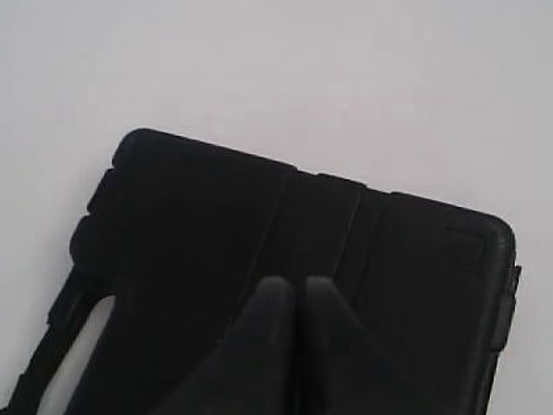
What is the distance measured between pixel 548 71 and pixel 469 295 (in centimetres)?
17.0

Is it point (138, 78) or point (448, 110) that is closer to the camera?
point (448, 110)

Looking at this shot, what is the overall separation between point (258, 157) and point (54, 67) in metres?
0.19

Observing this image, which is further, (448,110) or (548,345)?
(448,110)

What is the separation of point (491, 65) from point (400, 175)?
9.0cm

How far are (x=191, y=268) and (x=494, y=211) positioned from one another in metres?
0.17

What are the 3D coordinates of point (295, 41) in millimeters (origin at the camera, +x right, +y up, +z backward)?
(12, 107, -414)

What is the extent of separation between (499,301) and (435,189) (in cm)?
9.6

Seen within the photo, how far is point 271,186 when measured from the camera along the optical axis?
31.9cm

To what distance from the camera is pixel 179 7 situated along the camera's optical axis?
439 millimetres

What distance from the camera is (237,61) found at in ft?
1.36

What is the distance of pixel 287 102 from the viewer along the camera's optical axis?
399mm

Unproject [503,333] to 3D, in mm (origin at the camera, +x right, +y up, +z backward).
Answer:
(97, -54, -281)

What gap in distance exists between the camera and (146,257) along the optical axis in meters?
0.32

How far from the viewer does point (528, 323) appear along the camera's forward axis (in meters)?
0.33

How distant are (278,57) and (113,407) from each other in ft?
0.76

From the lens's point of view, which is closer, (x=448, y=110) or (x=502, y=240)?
(x=502, y=240)

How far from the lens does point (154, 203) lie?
0.33m

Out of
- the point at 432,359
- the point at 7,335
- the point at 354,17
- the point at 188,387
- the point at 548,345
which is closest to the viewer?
the point at 188,387

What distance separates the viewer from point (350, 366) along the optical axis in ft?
0.28

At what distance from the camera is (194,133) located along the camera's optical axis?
40.1 cm

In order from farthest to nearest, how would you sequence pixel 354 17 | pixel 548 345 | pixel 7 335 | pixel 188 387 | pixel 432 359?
pixel 354 17, pixel 7 335, pixel 548 345, pixel 432 359, pixel 188 387

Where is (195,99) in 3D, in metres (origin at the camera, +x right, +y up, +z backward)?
(-0.051, 0.069, -0.410)
